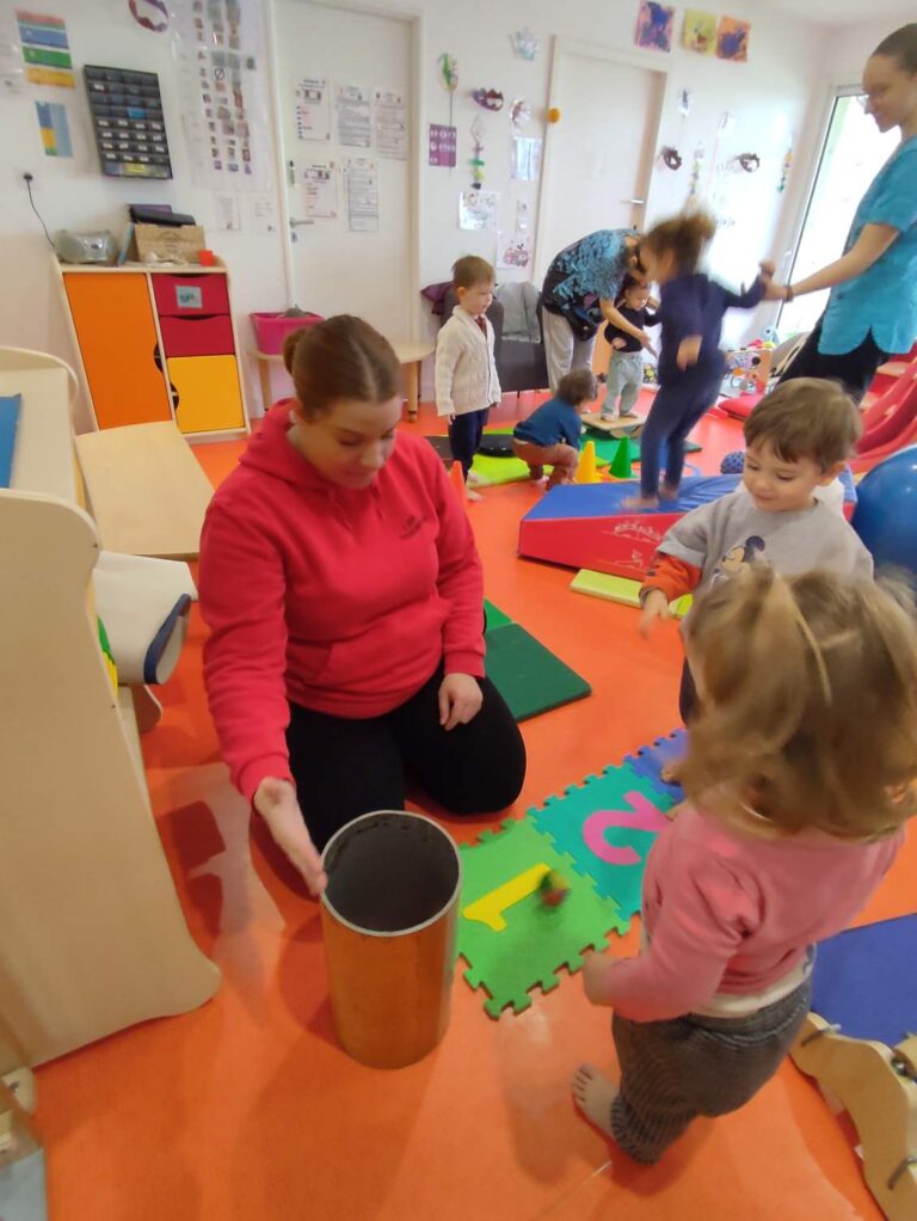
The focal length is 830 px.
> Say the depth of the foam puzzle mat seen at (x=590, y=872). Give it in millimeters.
1379 mm
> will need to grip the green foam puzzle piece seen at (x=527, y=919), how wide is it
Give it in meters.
0.29 m
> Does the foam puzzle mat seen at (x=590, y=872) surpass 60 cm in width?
no
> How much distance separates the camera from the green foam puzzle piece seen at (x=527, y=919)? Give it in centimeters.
130 cm
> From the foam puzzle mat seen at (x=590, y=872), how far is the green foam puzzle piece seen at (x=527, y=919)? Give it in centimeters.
15 cm
